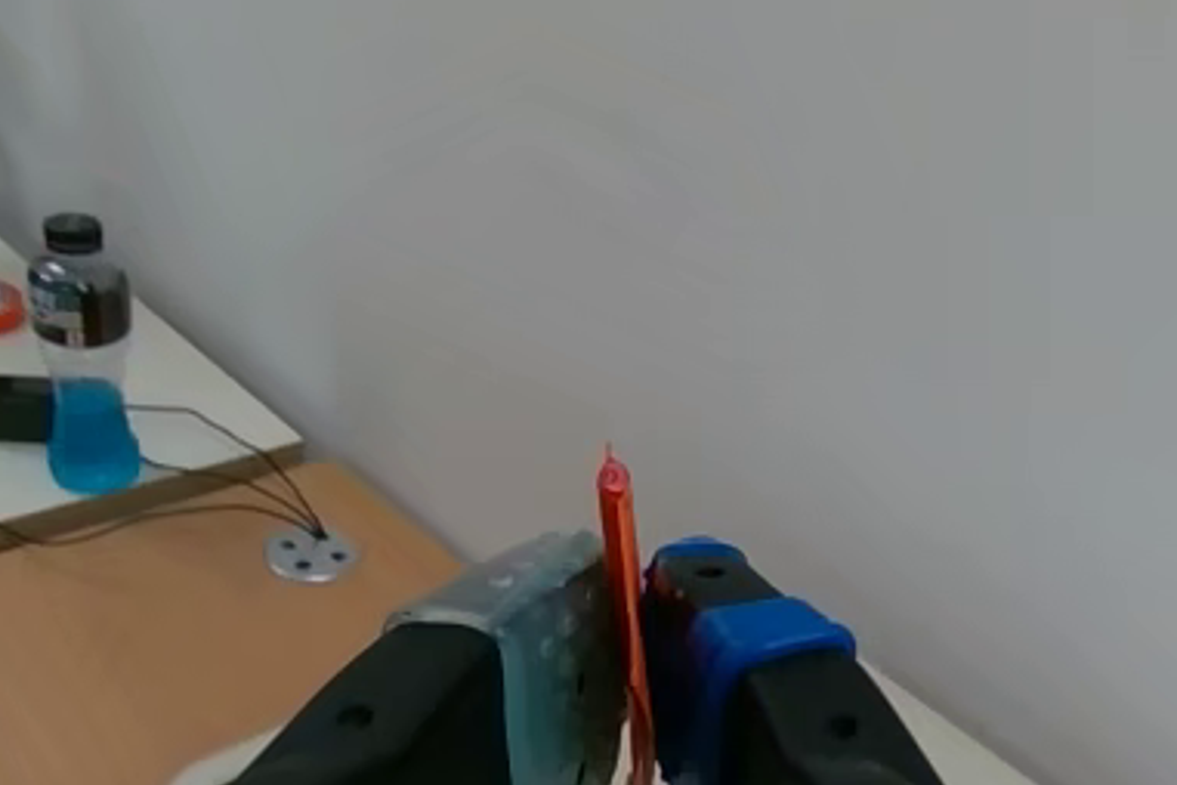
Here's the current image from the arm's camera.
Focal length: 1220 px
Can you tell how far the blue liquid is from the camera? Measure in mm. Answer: ~984 mm
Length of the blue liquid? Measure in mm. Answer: ~92 mm
